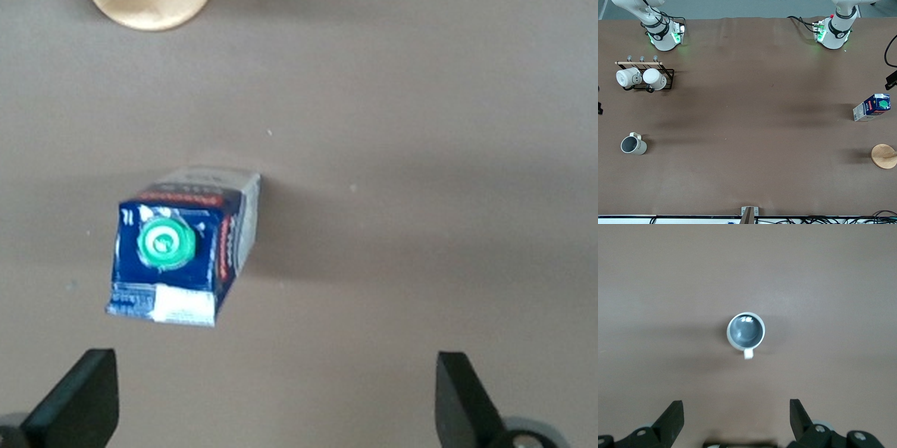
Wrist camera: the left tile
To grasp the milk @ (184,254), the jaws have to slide left.
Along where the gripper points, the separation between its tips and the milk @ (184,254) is 0.196m.
